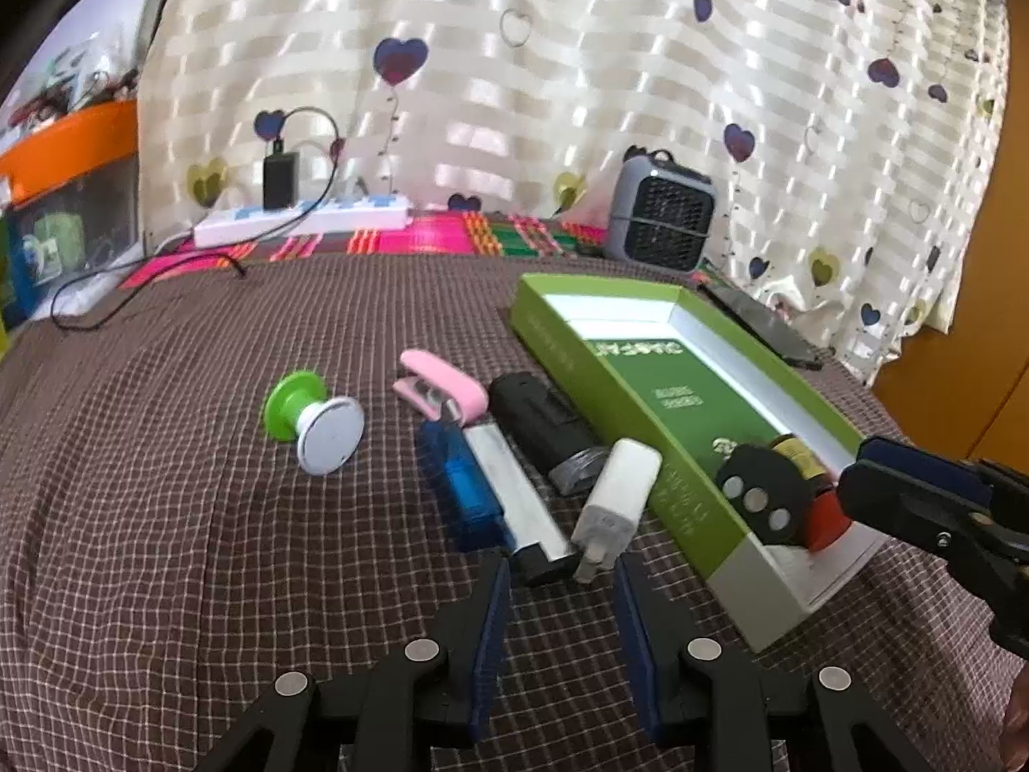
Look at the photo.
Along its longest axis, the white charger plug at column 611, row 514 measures 59 mm.
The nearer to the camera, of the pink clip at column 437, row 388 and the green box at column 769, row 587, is the green box.
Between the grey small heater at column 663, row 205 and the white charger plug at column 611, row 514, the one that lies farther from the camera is the grey small heater.
